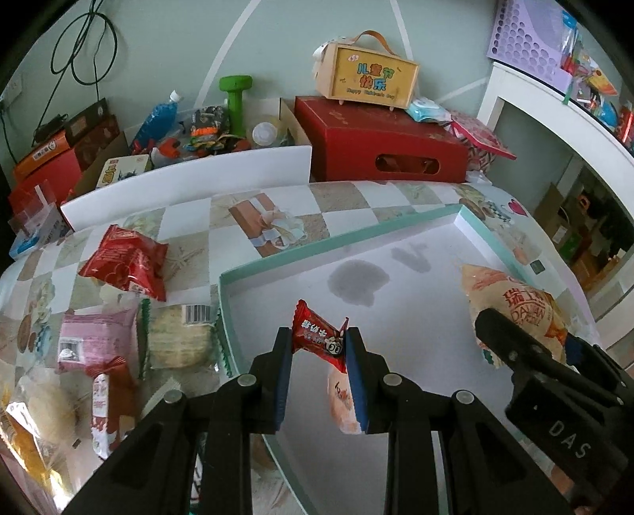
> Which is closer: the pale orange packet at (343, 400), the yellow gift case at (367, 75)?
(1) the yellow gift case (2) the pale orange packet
(2) the pale orange packet
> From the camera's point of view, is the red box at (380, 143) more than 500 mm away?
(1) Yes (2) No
(2) No
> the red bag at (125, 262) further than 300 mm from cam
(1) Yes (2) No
(2) No
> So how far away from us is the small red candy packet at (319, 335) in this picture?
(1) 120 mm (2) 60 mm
(1) 120 mm
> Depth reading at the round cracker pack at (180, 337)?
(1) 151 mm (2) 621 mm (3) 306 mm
(1) 151 mm
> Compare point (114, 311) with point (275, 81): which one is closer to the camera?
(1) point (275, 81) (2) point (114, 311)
(2) point (114, 311)
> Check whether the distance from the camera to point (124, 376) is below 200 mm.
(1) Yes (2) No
(1) Yes
